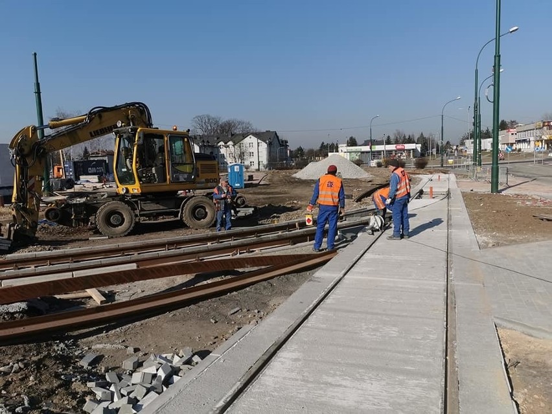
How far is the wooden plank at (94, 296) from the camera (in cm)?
669.5
